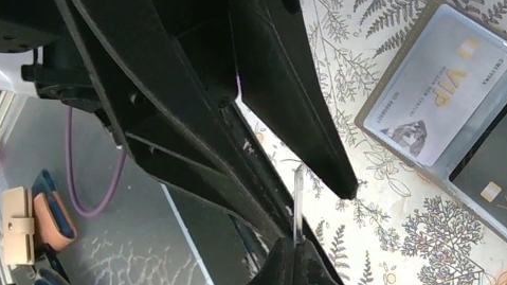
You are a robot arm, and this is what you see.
<question>To get to the card holder at 18,224, must the pale VIP credit card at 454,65 move right or left in the picture?</question>
<answer>left</answer>
<question>From what you can see, is the pale VIP credit card too wide to fit between fingers opened to 3 cm?</question>
<answer>yes</answer>
<question>If the card holder at 18,224 stays put, does the pale VIP credit card need a nudge closer to the camera or farther from the camera to meet it?</question>
<answer>farther</answer>
<question>Picture-wise, does getting the pale VIP credit card to the card holder at 18,224 require moving it down or up?</question>
<answer>down</answer>
